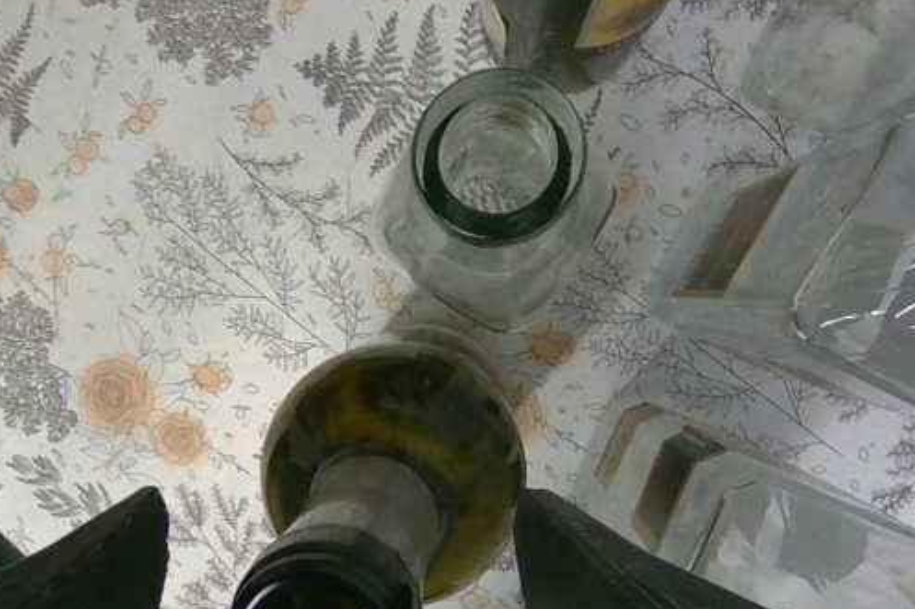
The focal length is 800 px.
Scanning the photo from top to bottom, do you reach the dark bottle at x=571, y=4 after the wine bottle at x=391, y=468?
no

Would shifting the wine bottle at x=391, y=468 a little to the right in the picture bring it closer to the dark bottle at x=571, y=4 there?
yes

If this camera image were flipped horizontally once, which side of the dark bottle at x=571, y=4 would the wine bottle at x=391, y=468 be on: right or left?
right

